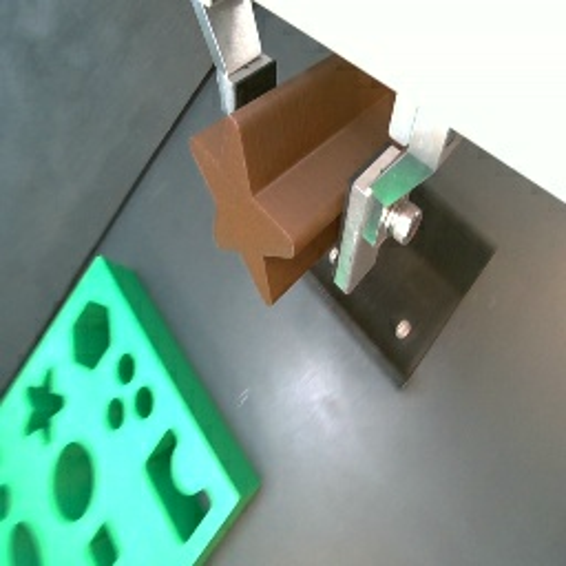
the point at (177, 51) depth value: 38.3 cm.
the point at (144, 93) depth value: 38.5 cm.
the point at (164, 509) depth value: 28.7 cm.
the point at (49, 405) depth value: 36.6 cm.
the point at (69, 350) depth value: 34.4 cm.
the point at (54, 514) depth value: 31.9 cm.
